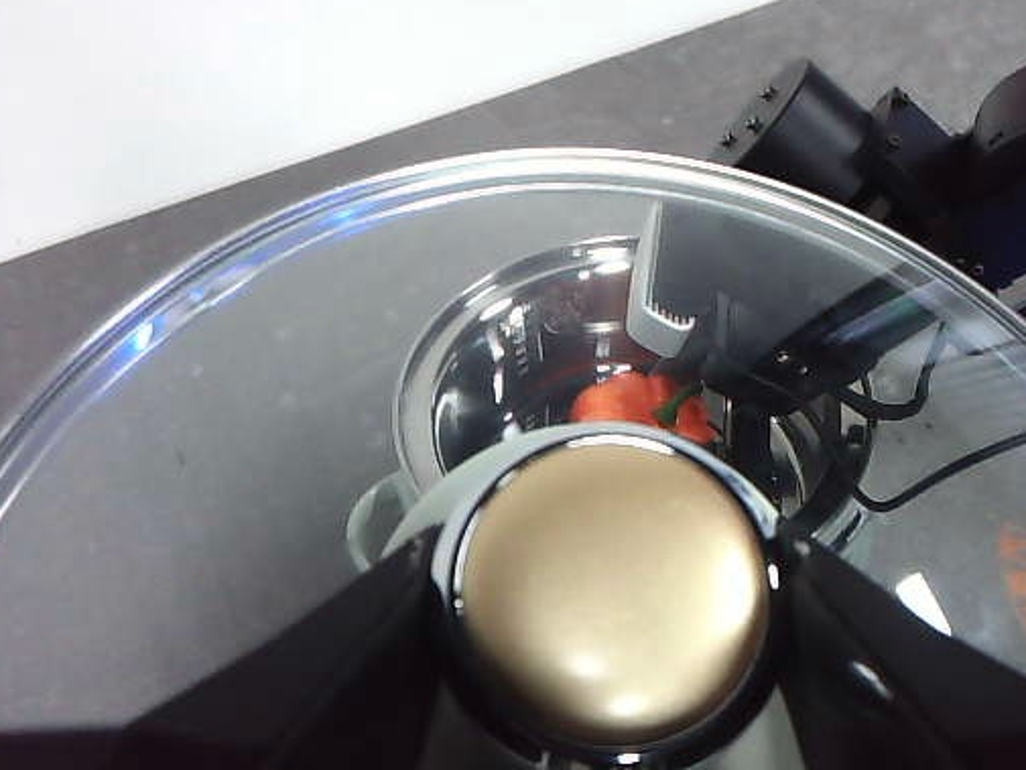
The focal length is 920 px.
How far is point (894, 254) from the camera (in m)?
0.231
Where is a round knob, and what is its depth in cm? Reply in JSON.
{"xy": [614, 588], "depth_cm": 10.6}
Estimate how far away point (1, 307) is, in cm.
73.9
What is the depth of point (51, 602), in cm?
17.5
